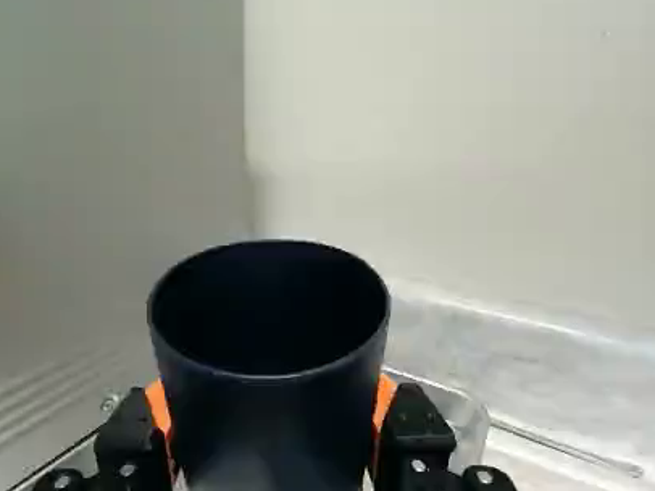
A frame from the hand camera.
> closest to cam between the surface at (257, 306) and the surface at (505, 34)? Format: JSON
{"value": "surface at (257, 306)"}
> How much distance lies between the tray @ (470, 412) and the surface at (607, 393), point to point? [mm] Format: JSON
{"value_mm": 100}
> Say the depth of the surface at (315, 58). [mm] Format: JSON
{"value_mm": 377}
> how far is it the surface at (579, 378) to the surface at (315, 58)
[mm] Format: JSON
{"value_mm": 347}
> Which has the larger distance to the camera, the surface at (607, 393) or the surface at (105, 204)? Format: JSON
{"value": "surface at (607, 393)"}
> What's the z-distance of the tray @ (470, 412) from the camera? [mm] Format: JSON
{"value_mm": 314}
> distance from camera to the surface at (579, 378)? [mm] Format: JSON
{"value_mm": 319}
> Distance from camera to the surface at (584, 197): does it exceed 160 mm? Format: JSON
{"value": true}
